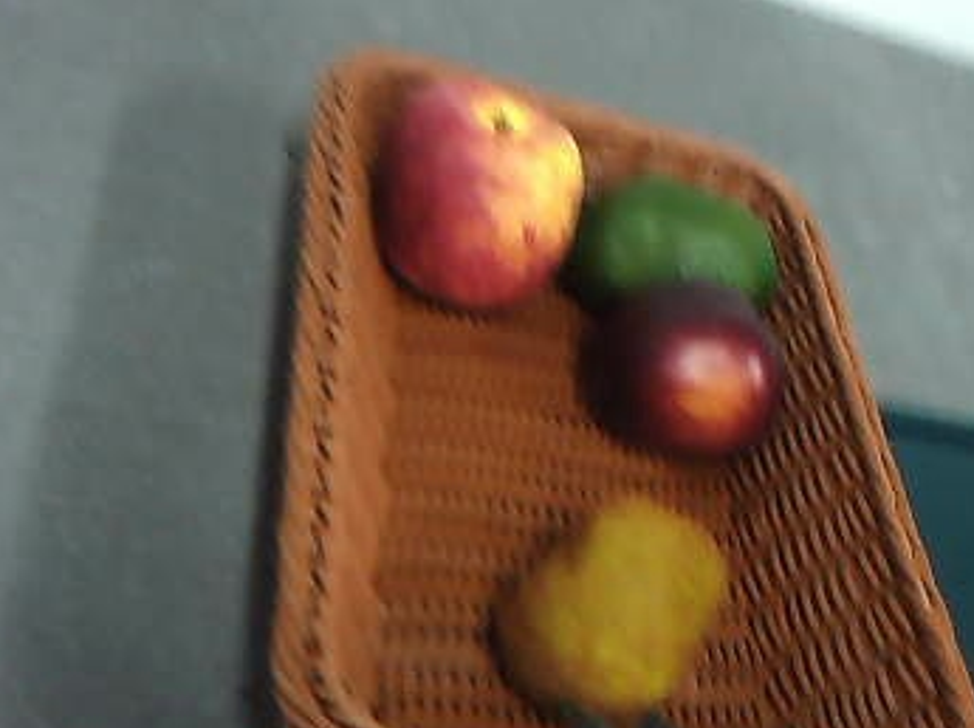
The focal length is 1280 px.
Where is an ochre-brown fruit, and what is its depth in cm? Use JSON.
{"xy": [611, 605], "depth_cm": 34.1}
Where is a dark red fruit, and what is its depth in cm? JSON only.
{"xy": [690, 368], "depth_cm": 41.6}
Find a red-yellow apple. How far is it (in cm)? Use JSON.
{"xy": [478, 190], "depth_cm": 41.4}
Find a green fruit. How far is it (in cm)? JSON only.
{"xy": [667, 238], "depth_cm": 45.5}
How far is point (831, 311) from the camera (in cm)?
46.3
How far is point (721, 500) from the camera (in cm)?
45.2
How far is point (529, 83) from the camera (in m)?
0.60
